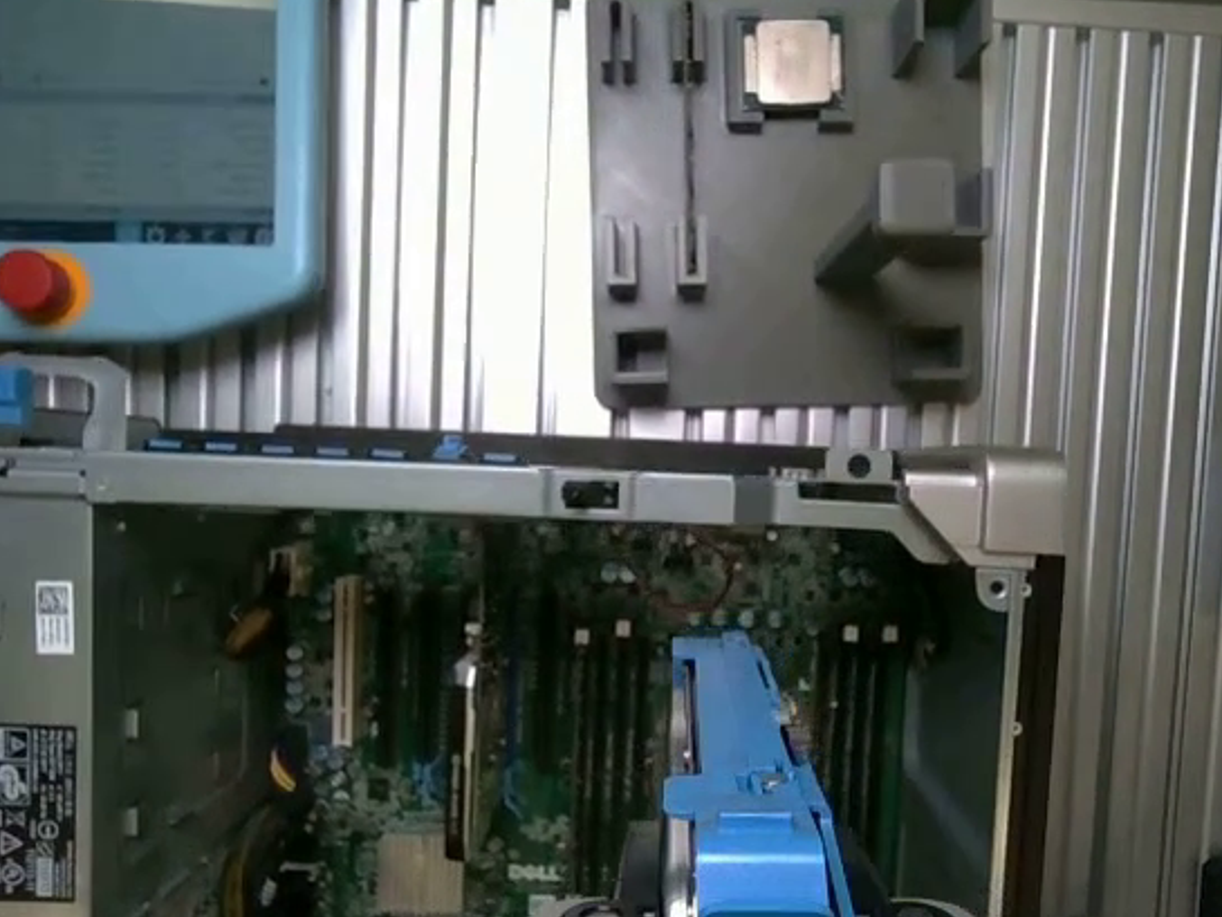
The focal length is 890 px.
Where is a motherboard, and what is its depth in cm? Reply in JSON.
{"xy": [476, 671], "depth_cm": 38.9}
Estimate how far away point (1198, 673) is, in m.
0.49
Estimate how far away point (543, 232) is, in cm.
46.6
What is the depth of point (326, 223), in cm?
46.2
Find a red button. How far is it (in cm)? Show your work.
Pixel: (32, 285)
Edge pixels: (32, 252), (32, 317)
Apparent span = 317 - 252 = 65 px
Real span: about 2.9 cm
Depth = focal length * real span / apparent span = 890 * 2.9 / 65 = 39.7 cm
